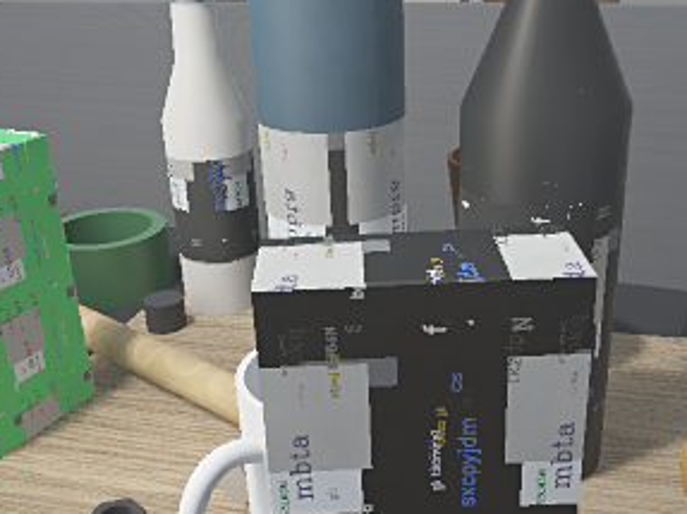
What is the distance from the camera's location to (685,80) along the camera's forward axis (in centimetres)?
93.2

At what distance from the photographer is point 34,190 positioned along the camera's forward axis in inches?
19.72

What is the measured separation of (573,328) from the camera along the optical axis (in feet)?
0.80

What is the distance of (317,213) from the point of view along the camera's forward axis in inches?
20.87

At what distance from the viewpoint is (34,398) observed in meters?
0.52

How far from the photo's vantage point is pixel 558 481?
10.34 inches

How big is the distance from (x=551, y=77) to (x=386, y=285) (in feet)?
0.59

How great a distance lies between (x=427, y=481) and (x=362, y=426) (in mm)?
27

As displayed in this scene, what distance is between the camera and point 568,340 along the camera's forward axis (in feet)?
0.81

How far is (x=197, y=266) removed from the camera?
654 mm

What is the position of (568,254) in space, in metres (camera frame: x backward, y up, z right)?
(-0.251, 0.000, 0.062)

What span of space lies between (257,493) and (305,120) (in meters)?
0.23

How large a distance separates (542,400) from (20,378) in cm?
34.8

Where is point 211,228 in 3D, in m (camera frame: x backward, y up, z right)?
(-0.640, 0.019, -0.092)
